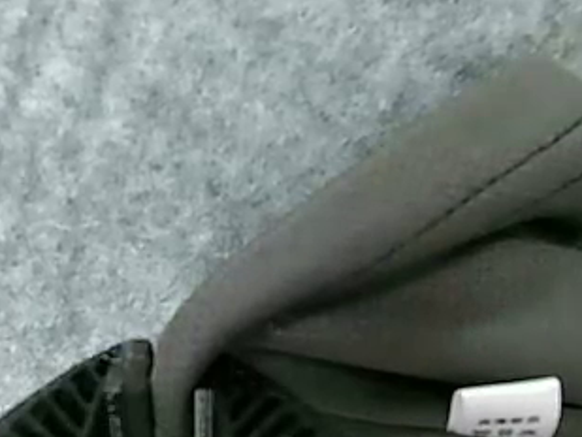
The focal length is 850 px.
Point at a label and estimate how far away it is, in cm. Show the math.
Position in the image: (503, 411)
Endpoints: (451, 410), (560, 410)
Span in pixels = 560 - 451 = 109 px
True span ≈ 1.8 cm
Depth = focal length · true span / span in pixels = 850 · 1.8 / 109 = 14.0 cm
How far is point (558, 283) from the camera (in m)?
0.14
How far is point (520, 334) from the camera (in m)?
0.14
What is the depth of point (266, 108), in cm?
13.9
